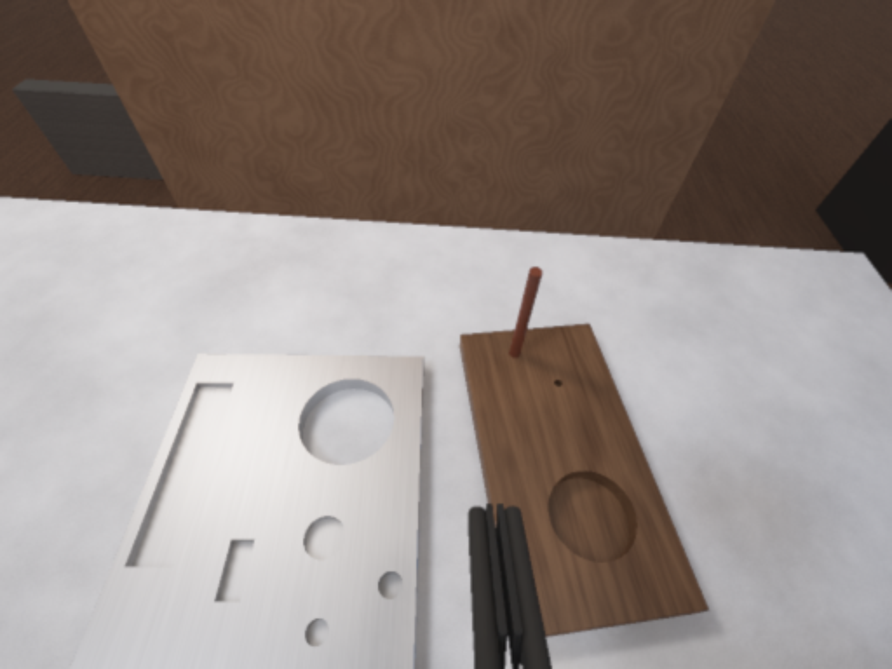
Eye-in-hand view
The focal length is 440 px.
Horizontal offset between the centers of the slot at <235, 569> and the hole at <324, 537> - 1.5 in
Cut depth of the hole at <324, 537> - 0.2 in
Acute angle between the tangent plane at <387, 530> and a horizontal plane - 0°
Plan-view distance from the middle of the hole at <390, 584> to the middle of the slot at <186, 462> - 4.6 in
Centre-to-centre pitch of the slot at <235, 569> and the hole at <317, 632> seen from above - 1.8 in
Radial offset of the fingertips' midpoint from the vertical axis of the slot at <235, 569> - 3.9 in
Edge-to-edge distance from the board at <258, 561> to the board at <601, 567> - 0.9 in
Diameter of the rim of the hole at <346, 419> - 2.0 in
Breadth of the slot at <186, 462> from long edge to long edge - 0.8 in
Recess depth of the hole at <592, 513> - 0.4 in
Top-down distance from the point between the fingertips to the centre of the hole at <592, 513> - 2.6 in
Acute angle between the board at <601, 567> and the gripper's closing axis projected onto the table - 82°
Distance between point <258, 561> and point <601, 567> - 5.9 in
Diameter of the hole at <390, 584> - 0.4 in
